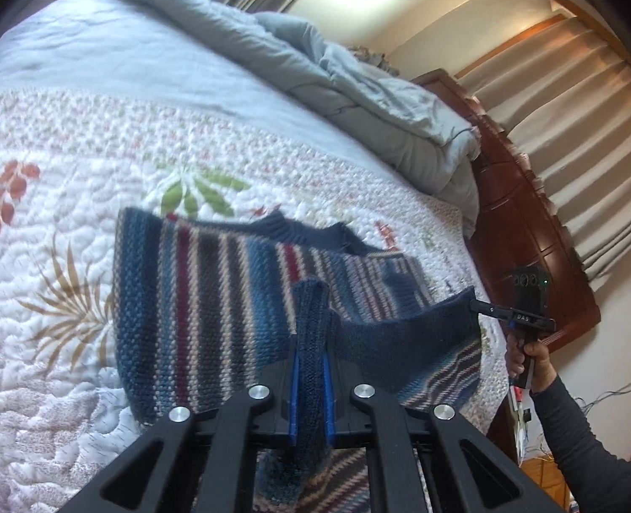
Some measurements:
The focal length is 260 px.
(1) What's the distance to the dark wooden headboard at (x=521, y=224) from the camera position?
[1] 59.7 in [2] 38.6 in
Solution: [2] 38.6 in
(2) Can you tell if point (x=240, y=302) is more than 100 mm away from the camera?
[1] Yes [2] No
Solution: [1] Yes
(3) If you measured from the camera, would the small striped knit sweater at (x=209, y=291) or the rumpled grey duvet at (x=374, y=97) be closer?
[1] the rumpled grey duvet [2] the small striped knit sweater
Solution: [2] the small striped knit sweater
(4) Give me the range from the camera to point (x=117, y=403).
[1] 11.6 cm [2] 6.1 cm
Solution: [1] 11.6 cm
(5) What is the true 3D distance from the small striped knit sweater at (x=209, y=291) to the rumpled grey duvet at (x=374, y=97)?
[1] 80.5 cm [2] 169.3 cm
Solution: [1] 80.5 cm
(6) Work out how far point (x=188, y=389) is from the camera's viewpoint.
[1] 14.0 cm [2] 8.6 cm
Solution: [1] 14.0 cm
